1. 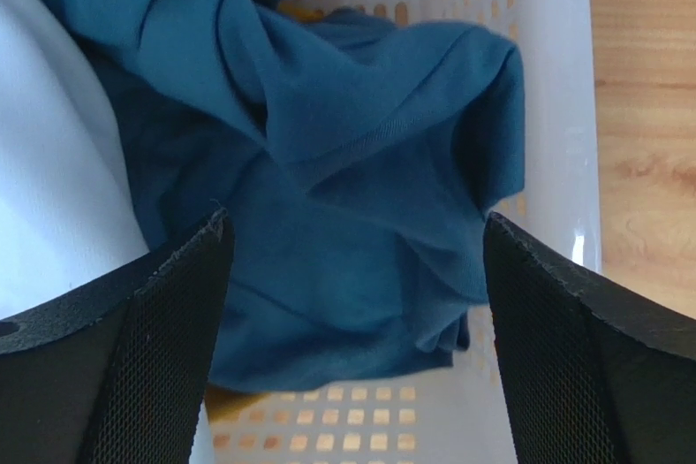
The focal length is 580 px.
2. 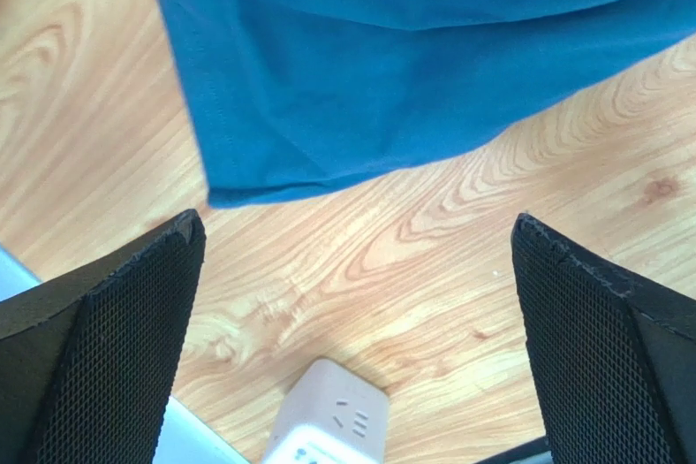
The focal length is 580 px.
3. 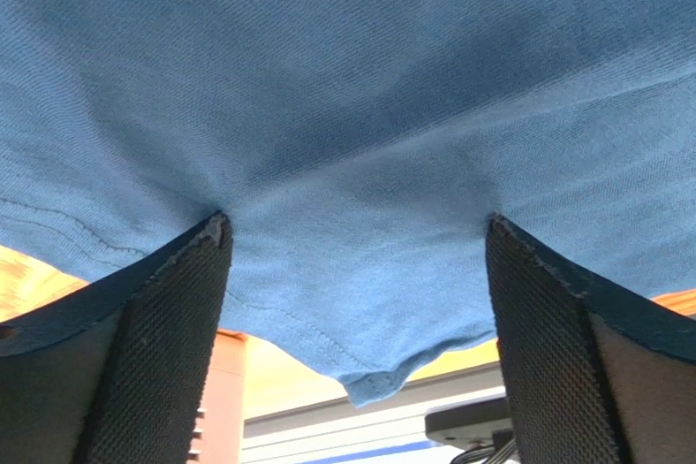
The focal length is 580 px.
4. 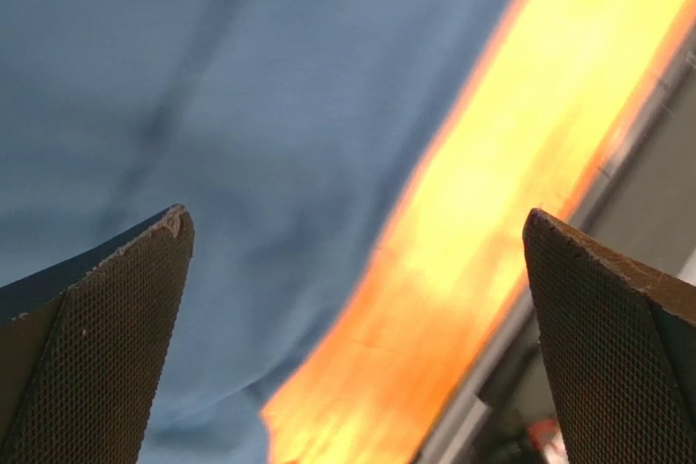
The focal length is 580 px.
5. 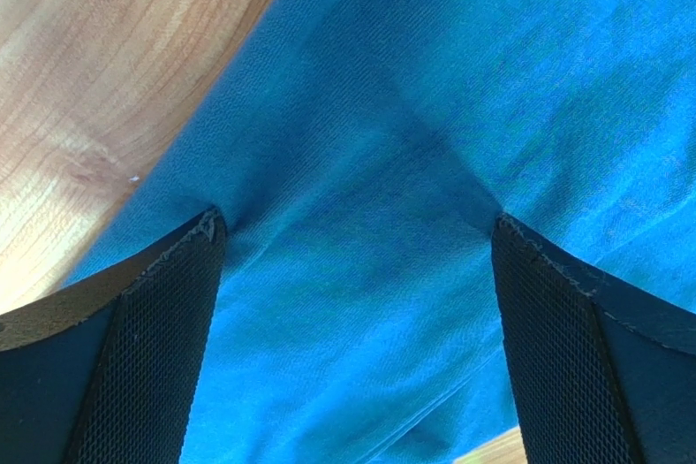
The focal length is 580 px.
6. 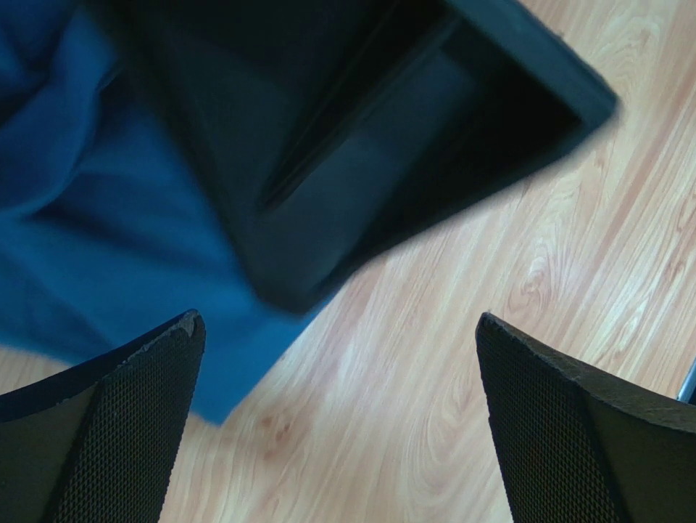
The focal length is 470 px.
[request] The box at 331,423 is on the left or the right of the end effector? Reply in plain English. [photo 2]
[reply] Left!
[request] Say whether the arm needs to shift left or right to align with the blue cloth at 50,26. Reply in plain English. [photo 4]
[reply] Looks like left.
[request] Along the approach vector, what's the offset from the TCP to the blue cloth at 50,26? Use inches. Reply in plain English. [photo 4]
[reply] Approx. 3.2in.
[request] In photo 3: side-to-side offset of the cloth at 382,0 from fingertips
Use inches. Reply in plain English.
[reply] 0.2in to the right or so.
